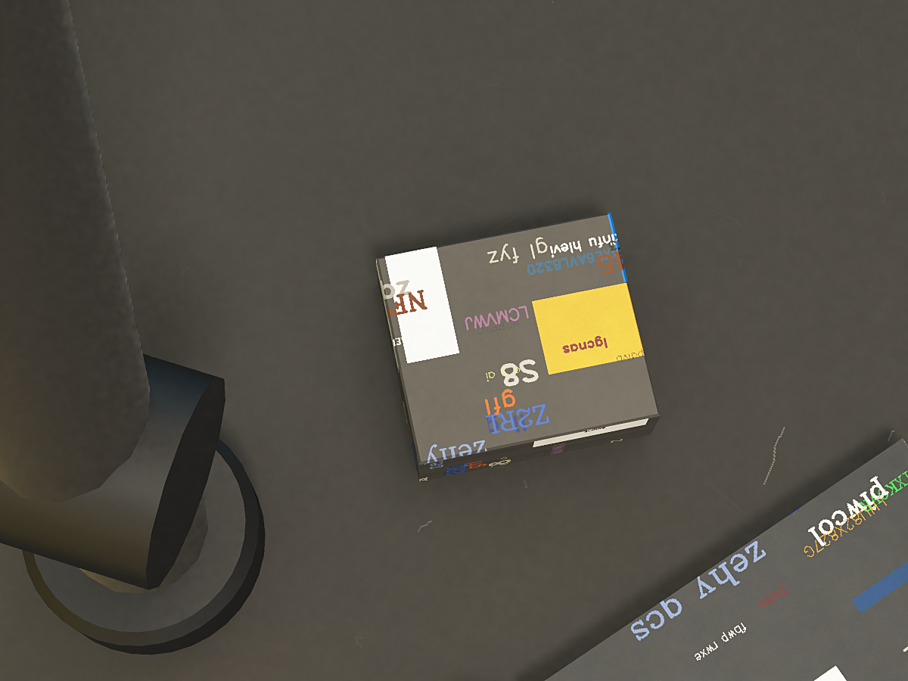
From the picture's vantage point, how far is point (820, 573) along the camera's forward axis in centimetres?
63.1

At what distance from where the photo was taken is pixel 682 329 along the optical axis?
675mm

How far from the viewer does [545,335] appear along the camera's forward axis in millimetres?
641

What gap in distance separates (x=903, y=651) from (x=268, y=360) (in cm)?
23.9

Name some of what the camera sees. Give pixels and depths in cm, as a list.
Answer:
- box (516,346): 64.0 cm

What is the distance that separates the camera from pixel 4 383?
40.5 cm

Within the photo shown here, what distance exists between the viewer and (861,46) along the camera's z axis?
70.5 cm

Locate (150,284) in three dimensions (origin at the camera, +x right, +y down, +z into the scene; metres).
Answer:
(-0.109, -0.020, 0.676)

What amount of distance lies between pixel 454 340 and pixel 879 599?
16.7cm

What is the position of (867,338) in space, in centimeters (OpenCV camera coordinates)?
(14.8, -0.1, 67.5)

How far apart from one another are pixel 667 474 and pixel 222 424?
0.157 meters

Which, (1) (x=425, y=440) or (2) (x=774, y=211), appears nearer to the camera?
(1) (x=425, y=440)

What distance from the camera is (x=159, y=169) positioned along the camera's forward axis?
68.8 centimetres

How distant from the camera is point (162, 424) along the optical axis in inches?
18.68

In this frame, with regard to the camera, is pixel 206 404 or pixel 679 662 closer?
pixel 206 404

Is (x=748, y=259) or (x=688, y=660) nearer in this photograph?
(x=688, y=660)

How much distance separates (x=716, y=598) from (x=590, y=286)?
0.114 meters

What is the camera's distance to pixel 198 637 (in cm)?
62.9
